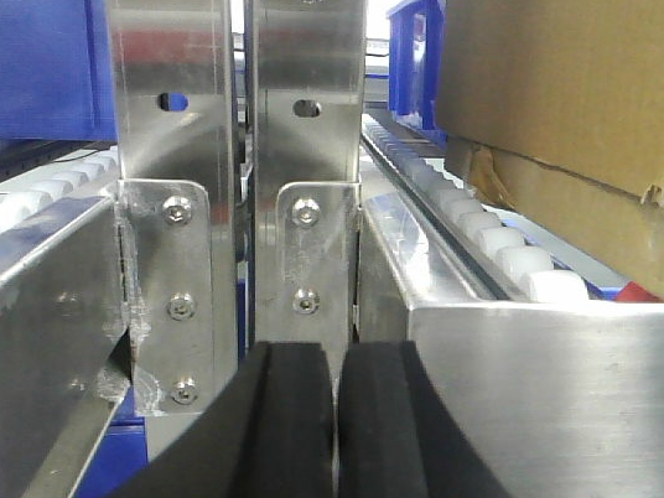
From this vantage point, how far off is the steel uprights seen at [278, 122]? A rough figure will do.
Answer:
27 centimetres
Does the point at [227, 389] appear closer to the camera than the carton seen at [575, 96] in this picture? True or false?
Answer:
true
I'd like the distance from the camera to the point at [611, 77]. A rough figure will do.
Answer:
28 centimetres
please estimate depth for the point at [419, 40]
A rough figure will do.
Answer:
81 centimetres
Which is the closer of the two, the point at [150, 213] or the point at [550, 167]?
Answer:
the point at [150, 213]
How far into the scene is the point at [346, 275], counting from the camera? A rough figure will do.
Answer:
29 centimetres
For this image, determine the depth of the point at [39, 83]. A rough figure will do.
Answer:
61 centimetres
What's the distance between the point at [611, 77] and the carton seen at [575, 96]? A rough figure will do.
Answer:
4 centimetres
